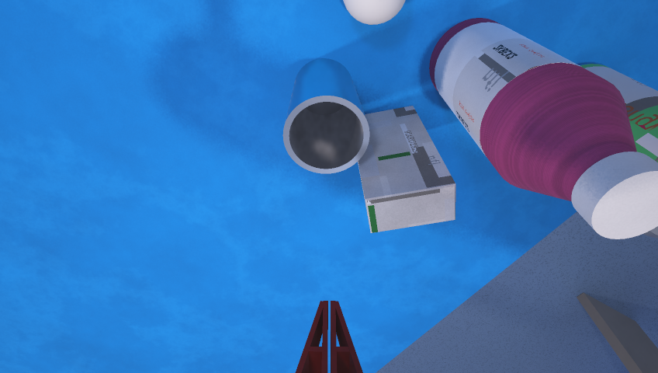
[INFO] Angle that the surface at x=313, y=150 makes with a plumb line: 2°
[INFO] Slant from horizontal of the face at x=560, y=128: 64°
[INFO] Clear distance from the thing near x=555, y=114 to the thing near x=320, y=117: 2.1 inches
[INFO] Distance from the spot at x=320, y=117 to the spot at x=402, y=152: 3.0 inches
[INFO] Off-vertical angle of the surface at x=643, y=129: 0°
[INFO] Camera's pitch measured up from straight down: 34°
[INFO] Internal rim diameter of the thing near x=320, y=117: 1.7 inches
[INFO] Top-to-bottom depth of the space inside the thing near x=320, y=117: 2.9 inches
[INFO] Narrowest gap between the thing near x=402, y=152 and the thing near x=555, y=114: 0.8 inches
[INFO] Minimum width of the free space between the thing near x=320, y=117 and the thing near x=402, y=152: 0.2 inches
